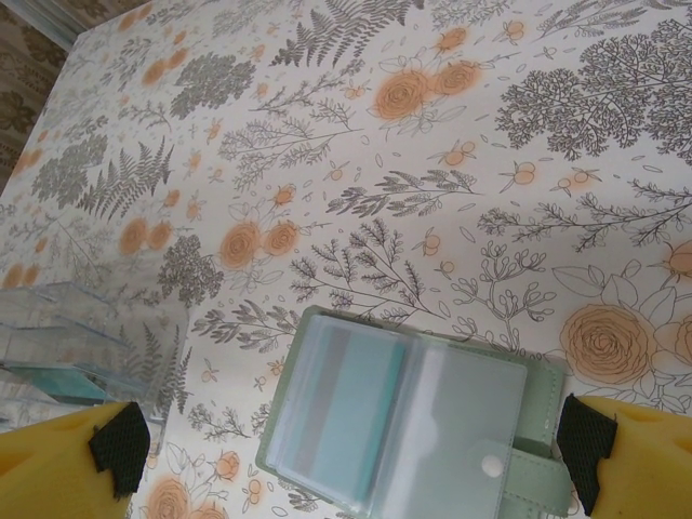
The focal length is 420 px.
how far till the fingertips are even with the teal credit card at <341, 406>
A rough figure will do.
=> ~11 cm
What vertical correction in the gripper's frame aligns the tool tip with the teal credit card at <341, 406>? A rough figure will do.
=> 11 cm down
